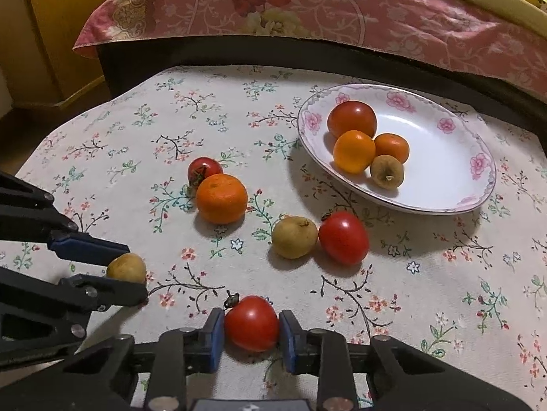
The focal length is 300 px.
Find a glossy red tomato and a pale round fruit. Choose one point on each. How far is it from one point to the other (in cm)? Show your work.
Glossy red tomato: pixel (343, 239), depth ~ 17.1 cm
Pale round fruit: pixel (295, 235), depth ~ 17.6 cm
Gap in the image plane ~ 2.9 cm
Depth gap = 17.6 - 17.1 = 0.5 cm
Straight-line distance = sqrt(gap in the image plane**2 + depth gap**2) = sqrt(2.9**2 + 0.5**2) = 2.9 cm
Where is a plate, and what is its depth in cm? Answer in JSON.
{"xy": [450, 167], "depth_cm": 21.6}
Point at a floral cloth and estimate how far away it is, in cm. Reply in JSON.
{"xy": [472, 290], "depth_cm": 16.1}
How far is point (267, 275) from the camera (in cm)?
18.7
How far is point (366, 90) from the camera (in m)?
0.260
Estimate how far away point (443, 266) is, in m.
0.174
